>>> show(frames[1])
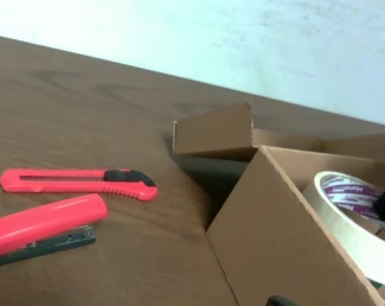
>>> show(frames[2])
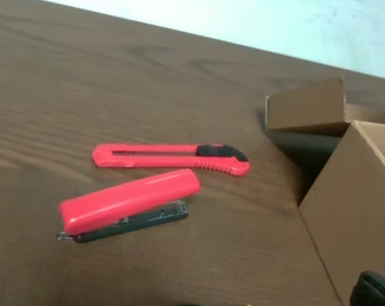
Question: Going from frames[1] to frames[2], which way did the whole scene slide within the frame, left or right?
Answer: Right

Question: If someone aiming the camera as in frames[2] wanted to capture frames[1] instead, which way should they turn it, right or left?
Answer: Right

